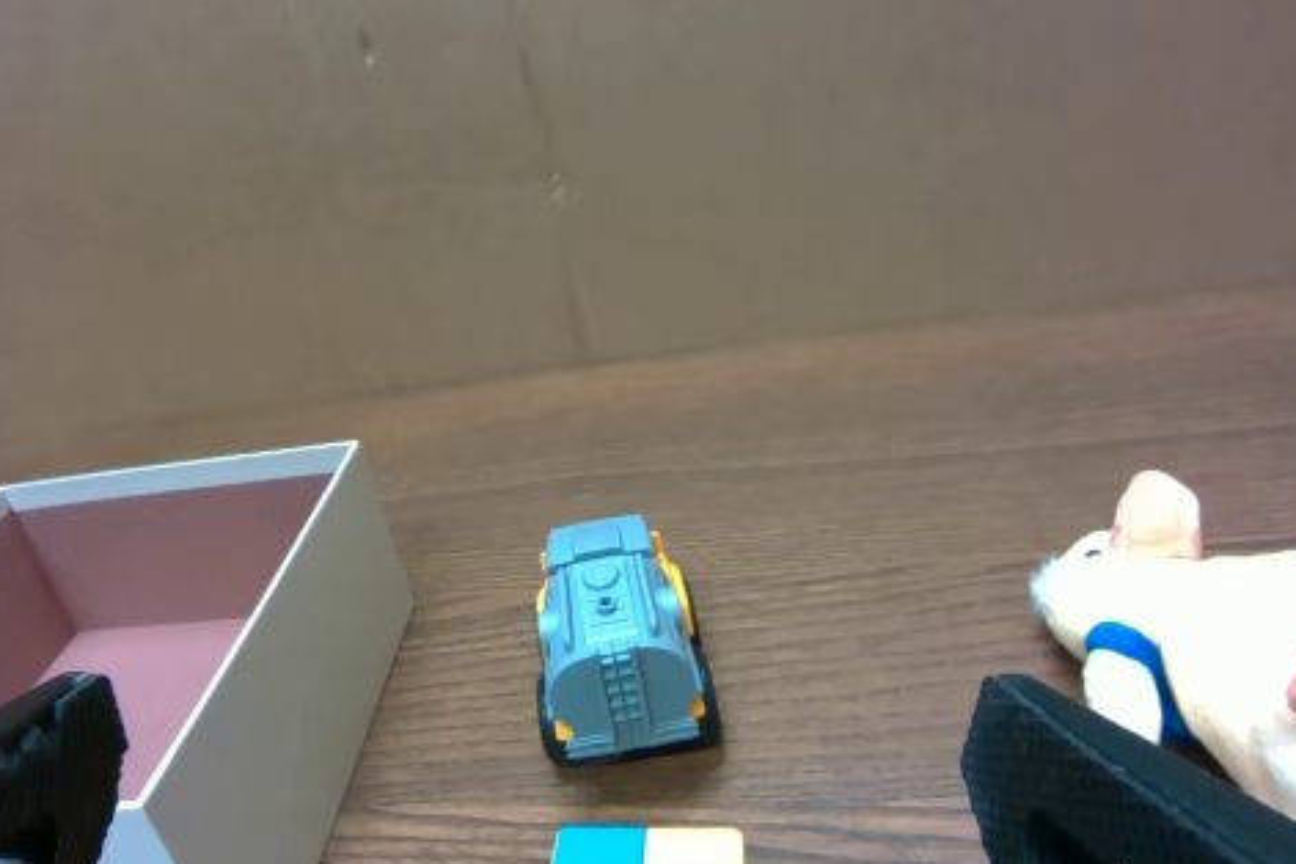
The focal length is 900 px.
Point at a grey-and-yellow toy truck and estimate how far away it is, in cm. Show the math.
Position in the image: (628, 694)
Edge pixels: (601, 522), (634, 756)
Size in pixels = √((634 - 601)² + (756 - 522)²) = 236 px
Actual size ≈ 8.3 cm
Depth = focal length × actual size / size in pixels = 900 × 8.3 / 236 = 31.7 cm
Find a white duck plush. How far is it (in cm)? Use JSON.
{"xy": [1245, 650], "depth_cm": 24.2}
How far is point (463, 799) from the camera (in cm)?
32.3
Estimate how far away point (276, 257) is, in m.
0.639
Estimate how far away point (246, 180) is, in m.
0.615
